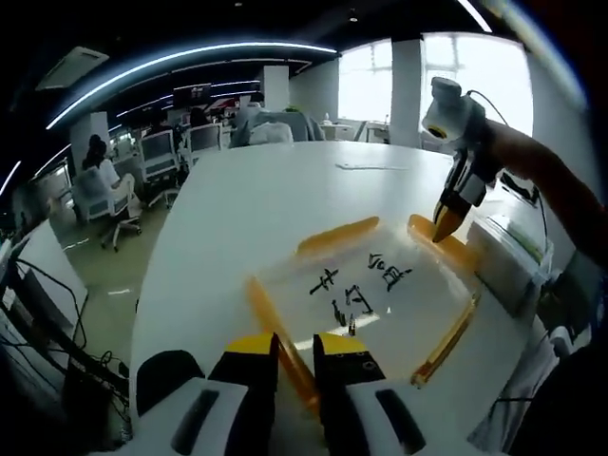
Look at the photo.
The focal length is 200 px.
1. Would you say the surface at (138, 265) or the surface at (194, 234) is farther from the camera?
The surface at (138, 265)
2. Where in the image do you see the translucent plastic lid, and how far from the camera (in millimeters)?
(380, 299), 164 mm
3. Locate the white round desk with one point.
(256, 204)
